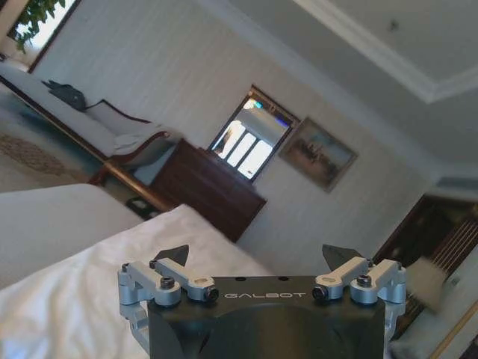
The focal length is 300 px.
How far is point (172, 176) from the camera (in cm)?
321.9
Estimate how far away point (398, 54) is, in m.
2.539
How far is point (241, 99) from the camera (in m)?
3.617
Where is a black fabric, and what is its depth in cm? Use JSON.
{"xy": [72, 96], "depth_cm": 333.2}
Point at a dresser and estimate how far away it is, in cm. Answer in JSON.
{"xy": [195, 179], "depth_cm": 322.0}
